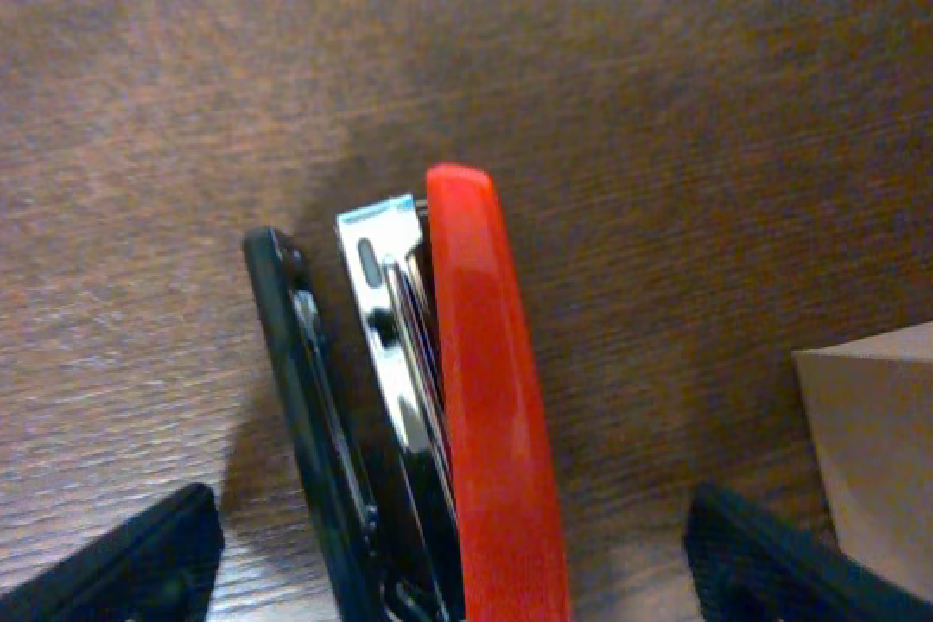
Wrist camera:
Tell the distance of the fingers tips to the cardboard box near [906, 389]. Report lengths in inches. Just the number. 2.7
